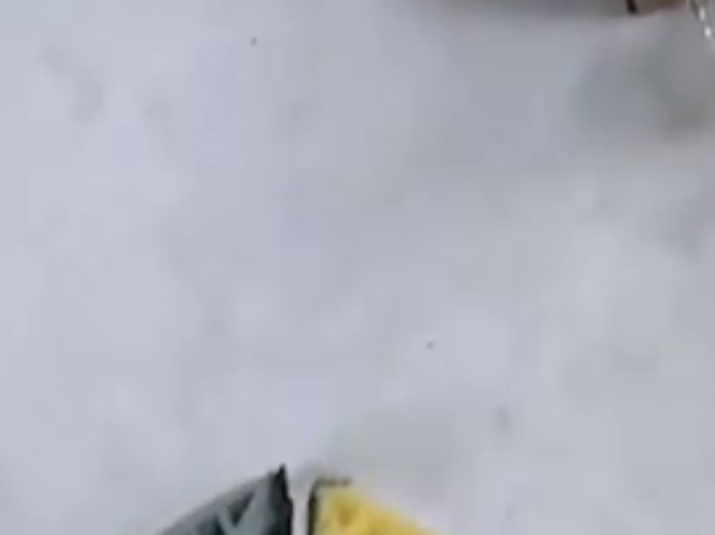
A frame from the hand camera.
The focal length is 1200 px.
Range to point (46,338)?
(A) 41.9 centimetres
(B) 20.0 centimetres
(B) 20.0 centimetres
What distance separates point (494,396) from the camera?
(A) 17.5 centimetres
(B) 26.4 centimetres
(A) 17.5 centimetres
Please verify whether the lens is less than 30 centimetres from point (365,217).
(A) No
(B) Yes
(B) Yes
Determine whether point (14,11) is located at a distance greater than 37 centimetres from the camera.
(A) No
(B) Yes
(A) No
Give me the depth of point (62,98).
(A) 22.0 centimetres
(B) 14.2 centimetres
(A) 22.0 centimetres
